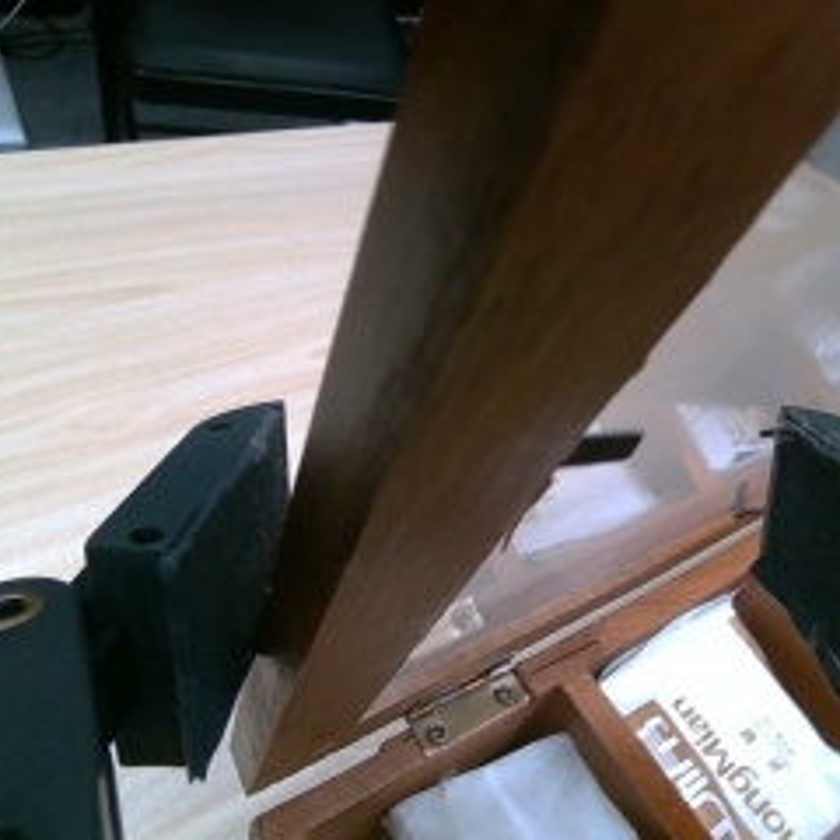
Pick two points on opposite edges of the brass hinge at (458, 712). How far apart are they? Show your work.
Actual size ≈ 2.3 cm
Endpoints: (414, 736), (519, 680)
Size in the image = sqrt((519 - 414)^2 + (736 - 680)^2) = 119 px
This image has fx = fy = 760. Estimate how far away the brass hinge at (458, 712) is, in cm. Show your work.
Depth = focal length * actual size / size in the image = 760 * 2.3 / 119 = 14.7 cm
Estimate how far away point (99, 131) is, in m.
1.483
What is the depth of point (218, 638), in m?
0.074
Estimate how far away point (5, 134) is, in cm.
135.0
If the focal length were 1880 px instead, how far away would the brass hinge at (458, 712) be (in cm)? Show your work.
Depth = focal length * actual size / size in the image = 1880 * 2.3 / 119 = 36.3 cm
